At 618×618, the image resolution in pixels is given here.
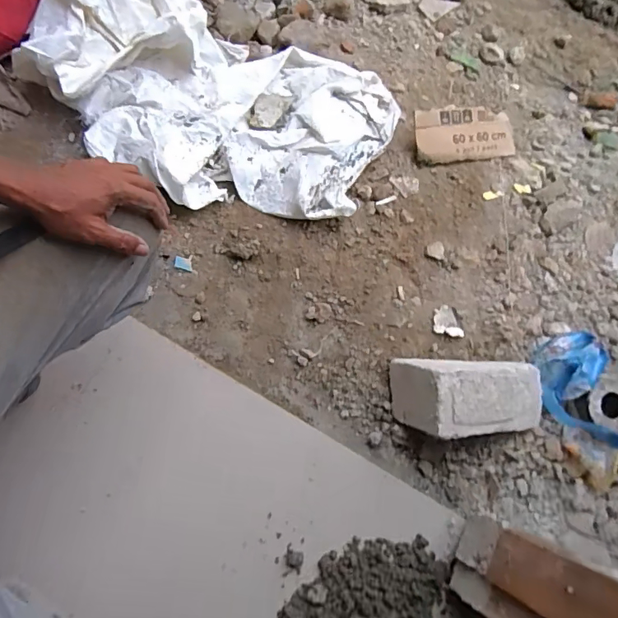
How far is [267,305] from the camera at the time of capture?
811mm

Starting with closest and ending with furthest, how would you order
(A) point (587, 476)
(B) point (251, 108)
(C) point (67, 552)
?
(C) point (67, 552) < (A) point (587, 476) < (B) point (251, 108)

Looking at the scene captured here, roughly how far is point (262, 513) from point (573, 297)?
643 mm

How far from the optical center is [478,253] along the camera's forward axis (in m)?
0.857

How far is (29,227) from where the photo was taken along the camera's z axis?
0.449 metres

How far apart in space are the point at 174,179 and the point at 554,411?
0.708 meters

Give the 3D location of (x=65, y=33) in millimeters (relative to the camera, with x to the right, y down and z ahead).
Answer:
(-390, -441, 703)

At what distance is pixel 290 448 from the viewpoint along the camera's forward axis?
735 mm

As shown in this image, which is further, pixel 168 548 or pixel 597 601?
pixel 168 548

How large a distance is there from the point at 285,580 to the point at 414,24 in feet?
3.532

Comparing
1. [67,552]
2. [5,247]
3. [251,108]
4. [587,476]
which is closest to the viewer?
[5,247]

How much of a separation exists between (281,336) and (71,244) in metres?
0.405

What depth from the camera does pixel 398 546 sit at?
2.357 feet

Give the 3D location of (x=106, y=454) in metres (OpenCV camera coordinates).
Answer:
(-0.301, 0.214, 0.698)

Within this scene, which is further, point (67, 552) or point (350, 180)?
point (350, 180)

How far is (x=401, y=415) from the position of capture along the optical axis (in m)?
0.764

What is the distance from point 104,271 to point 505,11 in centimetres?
110.5

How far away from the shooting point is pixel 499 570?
598mm

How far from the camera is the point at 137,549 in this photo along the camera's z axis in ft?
2.245

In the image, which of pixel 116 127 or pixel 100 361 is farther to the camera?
pixel 116 127

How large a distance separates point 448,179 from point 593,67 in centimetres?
52.5

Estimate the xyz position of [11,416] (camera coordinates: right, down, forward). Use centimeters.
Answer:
(-43.2, 15.5, 66.9)

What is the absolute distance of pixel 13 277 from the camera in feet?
1.458
